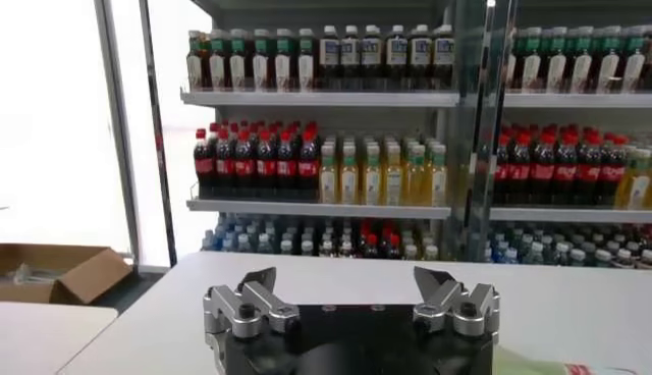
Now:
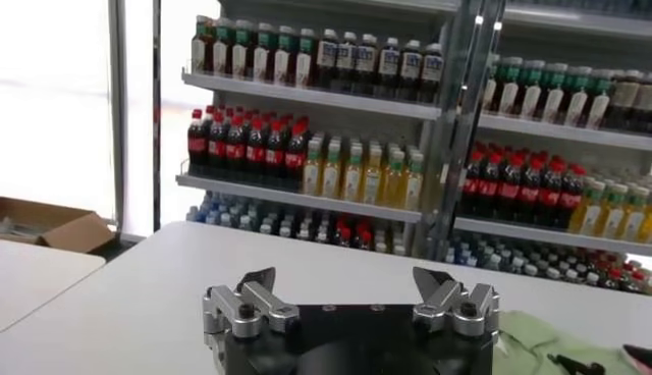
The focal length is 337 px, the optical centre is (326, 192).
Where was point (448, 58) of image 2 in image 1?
[457, 39]
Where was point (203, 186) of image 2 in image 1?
[215, 209]
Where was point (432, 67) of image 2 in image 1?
[444, 51]
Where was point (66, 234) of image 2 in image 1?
[83, 274]
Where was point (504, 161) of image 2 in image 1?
[534, 141]
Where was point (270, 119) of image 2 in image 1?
[277, 129]
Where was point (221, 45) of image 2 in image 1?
[217, 58]
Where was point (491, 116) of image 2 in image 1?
[514, 94]
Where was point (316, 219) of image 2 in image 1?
[338, 228]
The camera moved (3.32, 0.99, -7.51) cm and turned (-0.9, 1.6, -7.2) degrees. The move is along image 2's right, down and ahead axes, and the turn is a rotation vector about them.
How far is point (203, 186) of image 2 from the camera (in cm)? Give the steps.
In image 1: (215, 209)
Lens distortion: small
Without the rotation = (215, 209) rotated by (0.9, -1.6, 7.2) degrees = (204, 189)
Shift in y = 189 - 186 = 3 px, too small to triangulate
Estimated depth ≈ 120.8 cm
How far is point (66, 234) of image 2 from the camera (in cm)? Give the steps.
In image 1: (83, 274)
Lens distortion: small
Without the rotation = (83, 274) rotated by (0.9, -1.6, 7.2) degrees = (61, 238)
Shift in x = 61 - 66 = -5 px, too small to triangulate
Estimated depth ≈ 175.7 cm
